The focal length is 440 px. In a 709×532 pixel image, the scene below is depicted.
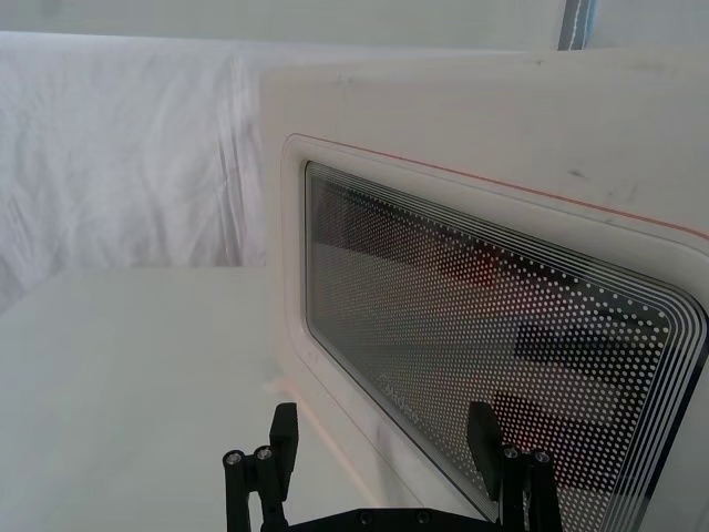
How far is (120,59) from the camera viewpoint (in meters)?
0.583

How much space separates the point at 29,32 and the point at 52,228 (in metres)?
0.265

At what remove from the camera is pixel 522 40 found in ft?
2.765

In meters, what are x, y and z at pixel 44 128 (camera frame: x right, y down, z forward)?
(-0.435, -0.194, 0.605)

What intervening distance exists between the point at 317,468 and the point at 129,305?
33.8 cm

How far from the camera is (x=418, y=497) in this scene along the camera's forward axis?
0.747ft

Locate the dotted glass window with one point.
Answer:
(497, 333)

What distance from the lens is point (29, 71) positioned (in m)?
0.580

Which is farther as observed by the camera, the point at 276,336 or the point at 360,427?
the point at 276,336

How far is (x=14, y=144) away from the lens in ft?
1.998

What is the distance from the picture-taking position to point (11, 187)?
0.629 metres

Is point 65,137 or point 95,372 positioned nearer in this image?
point 95,372

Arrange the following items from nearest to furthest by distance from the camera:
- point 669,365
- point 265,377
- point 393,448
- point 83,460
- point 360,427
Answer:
point 669,365 → point 393,448 → point 360,427 → point 83,460 → point 265,377

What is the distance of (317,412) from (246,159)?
0.434 meters

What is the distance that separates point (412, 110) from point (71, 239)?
26.16 inches

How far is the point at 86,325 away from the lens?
1.553ft

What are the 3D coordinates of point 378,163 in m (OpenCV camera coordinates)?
(0.010, -0.049, 0.206)

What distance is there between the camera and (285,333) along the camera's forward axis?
35.5 centimetres
